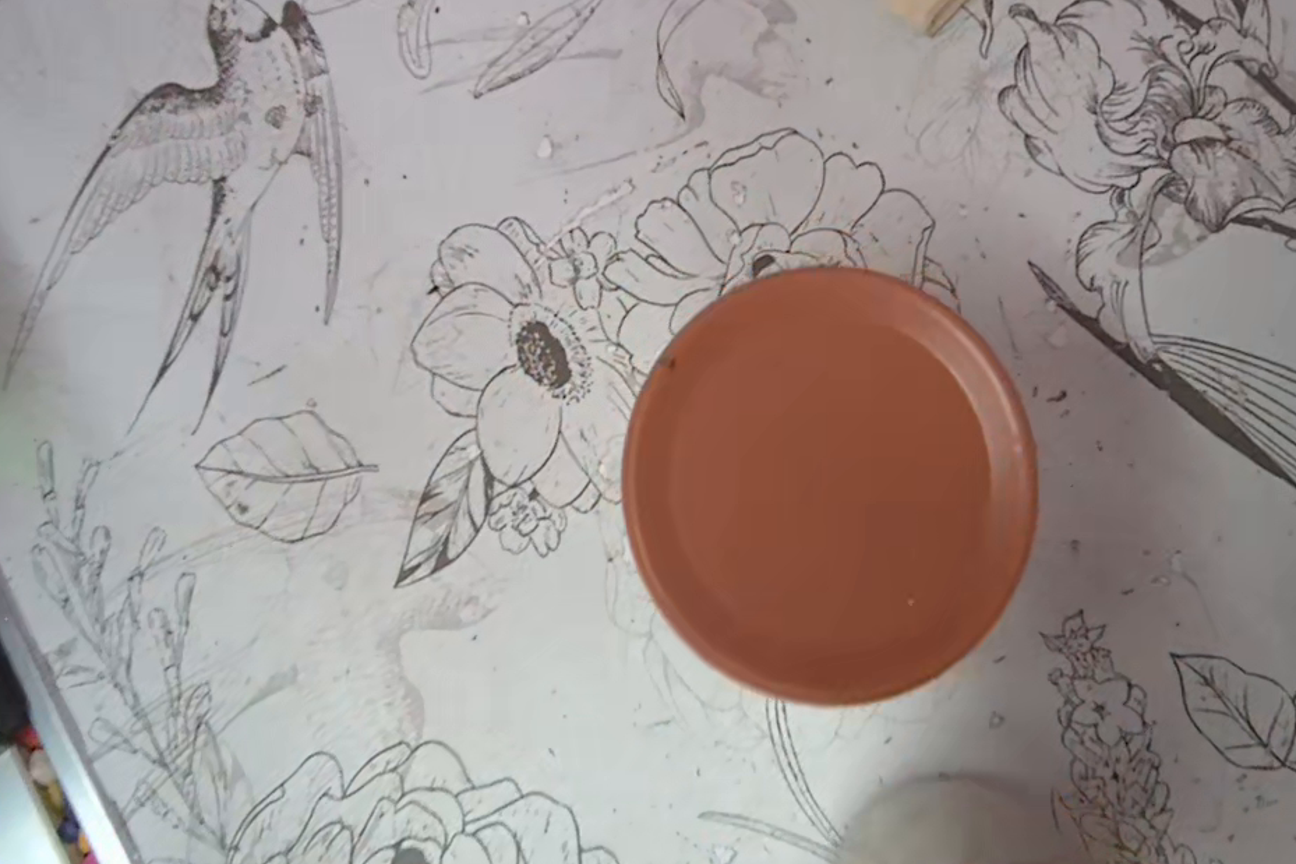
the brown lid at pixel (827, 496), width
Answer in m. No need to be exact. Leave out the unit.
0.08
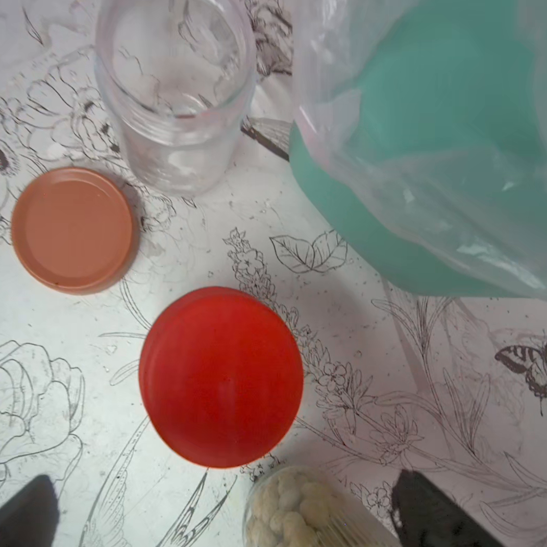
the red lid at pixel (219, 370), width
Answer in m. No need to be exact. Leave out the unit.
0.07
